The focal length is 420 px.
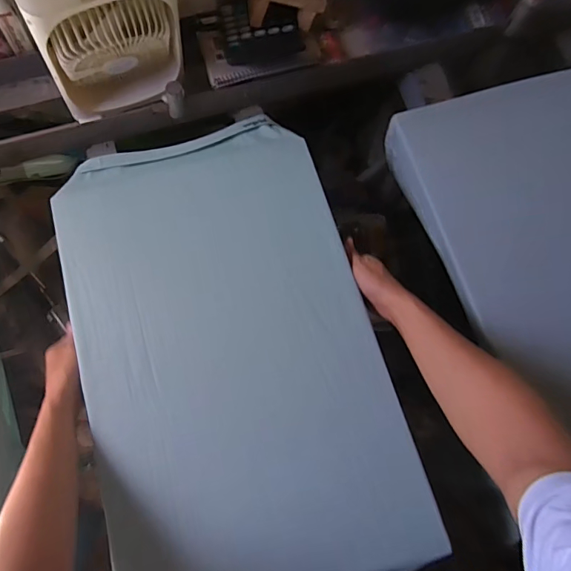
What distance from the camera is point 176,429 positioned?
1.738 feet

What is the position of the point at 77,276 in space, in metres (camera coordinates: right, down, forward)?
(-0.306, -0.012, 0.572)

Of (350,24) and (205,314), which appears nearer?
(205,314)

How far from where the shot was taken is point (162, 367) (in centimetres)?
54.5

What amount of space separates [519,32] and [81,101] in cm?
72.2

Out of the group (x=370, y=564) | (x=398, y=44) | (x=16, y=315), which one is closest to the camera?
(x=370, y=564)

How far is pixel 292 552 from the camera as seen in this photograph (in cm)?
50.9

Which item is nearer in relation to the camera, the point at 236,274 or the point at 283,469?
the point at 283,469

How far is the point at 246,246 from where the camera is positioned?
619mm

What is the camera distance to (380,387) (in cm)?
57.8

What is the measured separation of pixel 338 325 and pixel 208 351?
186 millimetres

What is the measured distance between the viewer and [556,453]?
41.2cm

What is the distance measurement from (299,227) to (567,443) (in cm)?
39.2

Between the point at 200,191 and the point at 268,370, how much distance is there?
0.294 metres

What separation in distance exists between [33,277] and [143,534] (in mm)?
1025

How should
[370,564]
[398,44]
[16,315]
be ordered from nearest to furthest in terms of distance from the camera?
[370,564] → [398,44] → [16,315]

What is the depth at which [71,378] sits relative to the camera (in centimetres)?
52.1

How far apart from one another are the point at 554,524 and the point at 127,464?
439 millimetres

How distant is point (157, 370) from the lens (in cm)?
54.2

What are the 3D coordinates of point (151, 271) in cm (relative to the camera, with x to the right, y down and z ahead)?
(-19.6, -1.9, 58.3)

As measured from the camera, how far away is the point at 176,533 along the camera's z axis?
490mm

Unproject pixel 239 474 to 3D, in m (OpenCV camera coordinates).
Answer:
(-0.062, 0.252, 0.534)

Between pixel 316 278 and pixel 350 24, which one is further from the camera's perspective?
pixel 350 24
